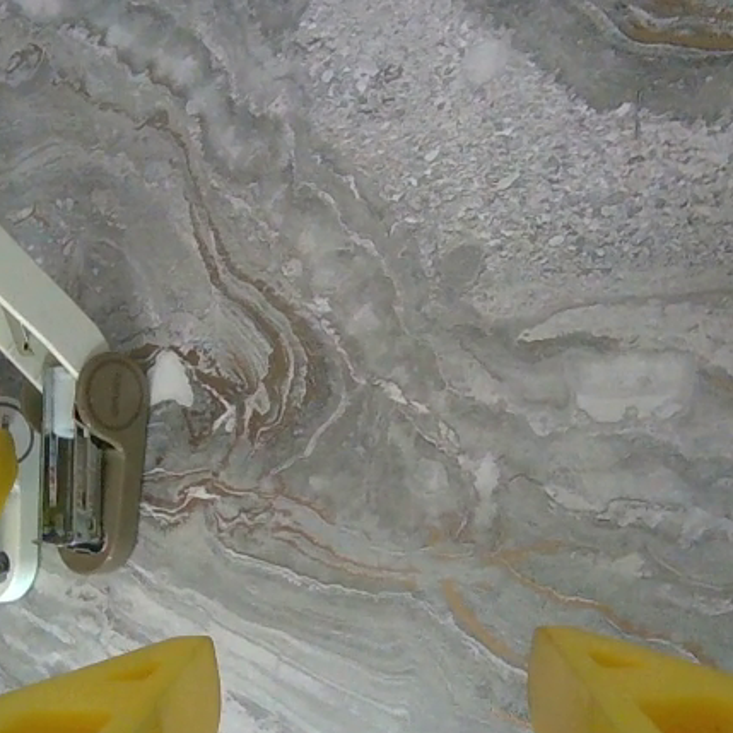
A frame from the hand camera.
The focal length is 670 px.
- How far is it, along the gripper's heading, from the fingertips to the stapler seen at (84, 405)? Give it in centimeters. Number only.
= 10.0
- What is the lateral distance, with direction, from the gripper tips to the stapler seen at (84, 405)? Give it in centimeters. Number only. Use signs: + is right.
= -7.9
